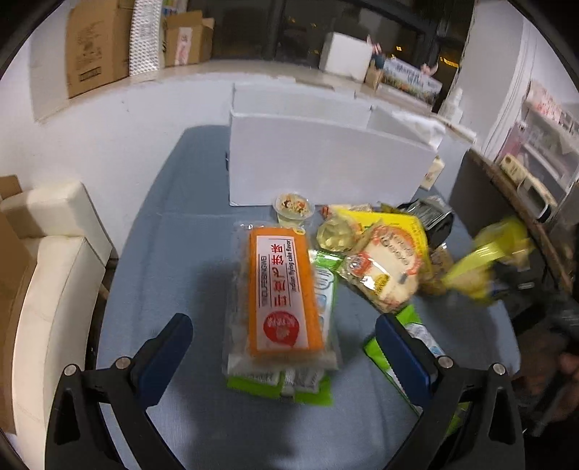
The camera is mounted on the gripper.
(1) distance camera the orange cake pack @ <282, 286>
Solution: About 0.18 m
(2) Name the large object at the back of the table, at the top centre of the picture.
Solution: A white box.
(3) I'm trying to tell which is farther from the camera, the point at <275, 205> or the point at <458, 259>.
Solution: The point at <458, 259>
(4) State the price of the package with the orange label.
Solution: Can't tell from the photo.
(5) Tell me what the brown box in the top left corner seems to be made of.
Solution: It seems to be made of cardboard.
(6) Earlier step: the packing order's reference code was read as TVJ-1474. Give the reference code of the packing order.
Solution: TVJ-1474
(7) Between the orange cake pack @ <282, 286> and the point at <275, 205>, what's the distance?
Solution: About 0.10 m
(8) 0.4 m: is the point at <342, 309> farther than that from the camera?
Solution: Nope
